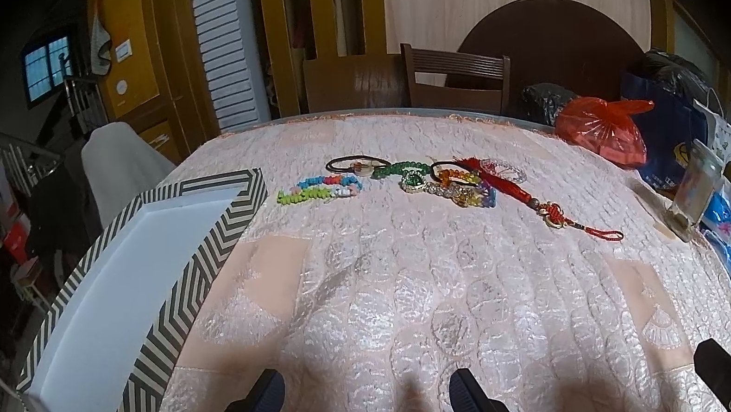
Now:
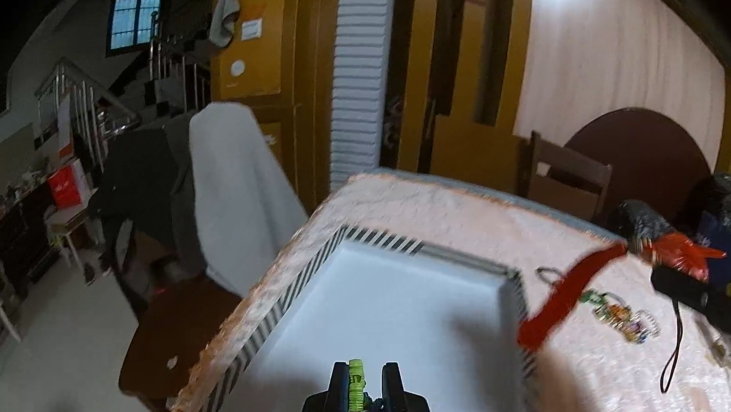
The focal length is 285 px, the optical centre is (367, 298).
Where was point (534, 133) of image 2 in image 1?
[403, 44]
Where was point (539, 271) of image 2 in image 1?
[331, 162]
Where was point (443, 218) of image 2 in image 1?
[252, 151]
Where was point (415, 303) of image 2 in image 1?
[171, 233]
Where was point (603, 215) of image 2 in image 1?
[510, 107]
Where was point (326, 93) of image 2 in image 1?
[200, 79]
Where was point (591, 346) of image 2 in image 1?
[369, 218]
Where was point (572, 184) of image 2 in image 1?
[470, 87]
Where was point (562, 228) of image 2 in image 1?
[412, 118]
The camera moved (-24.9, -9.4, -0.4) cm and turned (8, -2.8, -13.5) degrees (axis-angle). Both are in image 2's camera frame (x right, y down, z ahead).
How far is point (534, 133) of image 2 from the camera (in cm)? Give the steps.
Same point in image 1: (403, 44)
Lens distortion: too large to triangulate
Depth ≈ 72.5 cm
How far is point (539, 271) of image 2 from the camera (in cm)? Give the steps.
Same point in image 1: (331, 162)
Lens distortion: too large to triangulate
Depth ≈ 37.3 cm
